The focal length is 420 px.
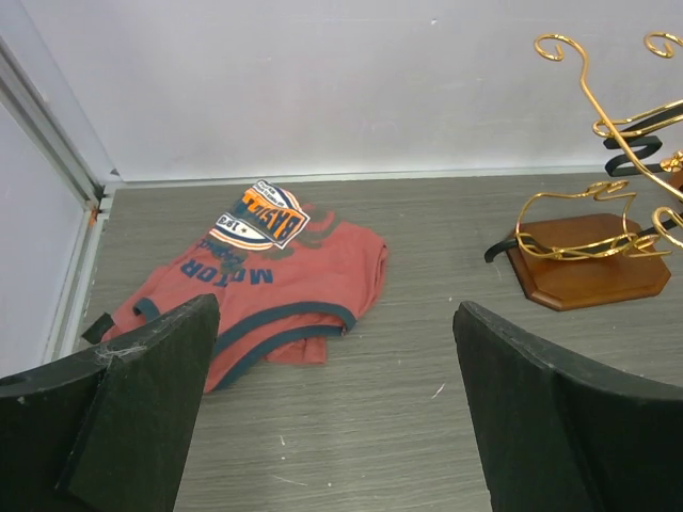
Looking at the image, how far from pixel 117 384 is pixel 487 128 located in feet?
2.094

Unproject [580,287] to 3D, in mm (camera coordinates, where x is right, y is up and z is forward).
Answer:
(318, -40, 555)

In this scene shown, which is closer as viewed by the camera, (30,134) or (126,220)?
(30,134)

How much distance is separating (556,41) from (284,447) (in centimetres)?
57.6

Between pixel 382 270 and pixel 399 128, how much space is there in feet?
0.701

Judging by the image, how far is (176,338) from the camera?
0.112 meters

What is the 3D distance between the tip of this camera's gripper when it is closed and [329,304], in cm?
34.7

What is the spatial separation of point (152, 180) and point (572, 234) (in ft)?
2.065

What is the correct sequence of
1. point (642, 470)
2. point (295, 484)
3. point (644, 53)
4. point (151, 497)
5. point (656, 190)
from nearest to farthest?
point (642, 470) → point (151, 497) → point (295, 484) → point (644, 53) → point (656, 190)

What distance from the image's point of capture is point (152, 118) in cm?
55.5

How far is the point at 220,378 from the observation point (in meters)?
0.456

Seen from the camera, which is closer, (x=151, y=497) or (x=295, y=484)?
(x=151, y=497)

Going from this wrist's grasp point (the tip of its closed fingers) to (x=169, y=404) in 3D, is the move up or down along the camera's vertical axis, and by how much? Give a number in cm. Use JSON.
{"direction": "down", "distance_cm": 2.1}

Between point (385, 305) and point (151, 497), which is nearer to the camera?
point (151, 497)

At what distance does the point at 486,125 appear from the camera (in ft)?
2.027

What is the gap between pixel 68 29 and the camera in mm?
449

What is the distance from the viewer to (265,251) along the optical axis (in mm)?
563

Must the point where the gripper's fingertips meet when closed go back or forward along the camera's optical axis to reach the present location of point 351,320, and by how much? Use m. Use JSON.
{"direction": "forward", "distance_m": 0.342}

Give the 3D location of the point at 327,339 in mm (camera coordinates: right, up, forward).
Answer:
(-18, -101, 516)

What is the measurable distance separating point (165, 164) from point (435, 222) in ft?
1.352

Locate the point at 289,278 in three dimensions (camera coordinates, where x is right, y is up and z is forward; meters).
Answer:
(-0.066, -0.027, 0.533)

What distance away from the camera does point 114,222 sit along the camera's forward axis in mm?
594

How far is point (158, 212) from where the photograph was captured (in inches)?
23.82

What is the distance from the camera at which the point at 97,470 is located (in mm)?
77

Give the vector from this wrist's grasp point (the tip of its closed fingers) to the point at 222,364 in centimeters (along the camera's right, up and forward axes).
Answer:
(-12.9, -10.0, 31.0)

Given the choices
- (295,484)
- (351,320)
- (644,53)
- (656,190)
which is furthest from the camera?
(656,190)

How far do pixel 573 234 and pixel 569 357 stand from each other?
0.578 metres
